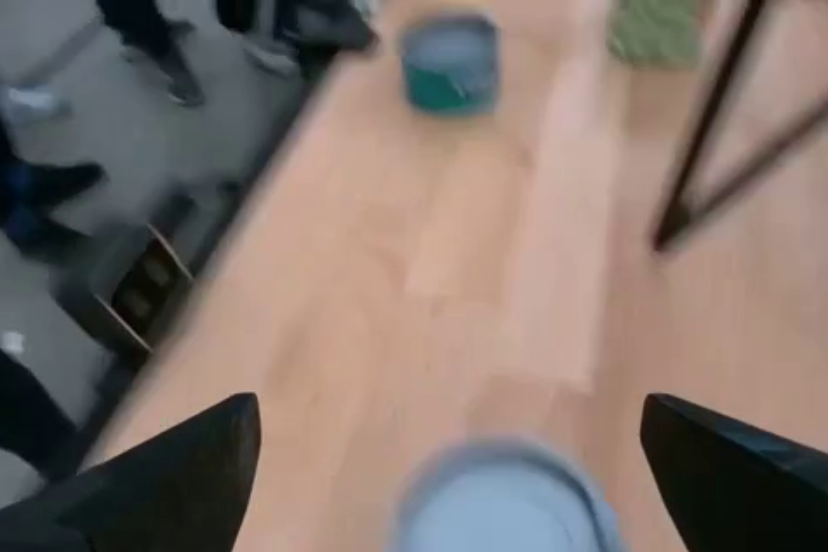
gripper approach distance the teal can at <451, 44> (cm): 28.5
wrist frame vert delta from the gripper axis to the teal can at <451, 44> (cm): 9.1 up
